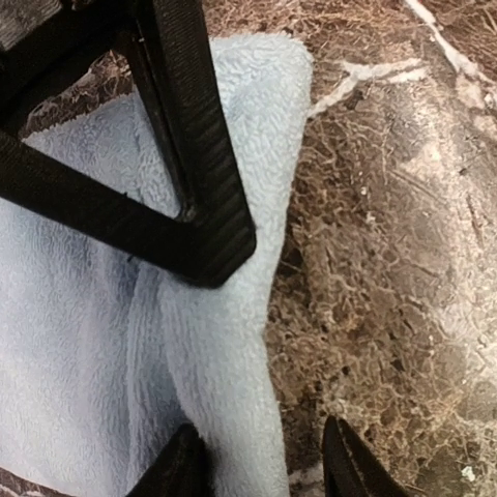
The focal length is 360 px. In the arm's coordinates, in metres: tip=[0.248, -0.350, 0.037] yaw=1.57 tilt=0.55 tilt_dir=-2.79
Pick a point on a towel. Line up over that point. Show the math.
Towel: at (77, 352)
Spot straight below the gripper: (264, 438)
Offset right in the picture: about -0.071 m
Offset up in the picture: about 0.020 m
Picture right, in the arm's axes = (cos(yaw), sin(yaw)) = (cos(1.57), sin(1.57)) = (0.001, 1.000)
Picture up, in the arm's axes = (-sin(yaw), cos(yaw)) = (-1.000, 0.001)
Move = offset right * picture right + offset up * picture up = -0.071 * (0.001, 1.000) + 0.020 * (-1.000, 0.001) = (-0.020, -0.071) m
Goal = tip + move = (0.248, -0.350) + (-0.020, -0.071) = (0.228, -0.421) m
Length of the move = sqrt((-0.020)^2 + (-0.071)^2) = 0.074 m
Lined up before the move (within 0.02 m)? 0.074 >= 0.02, so no
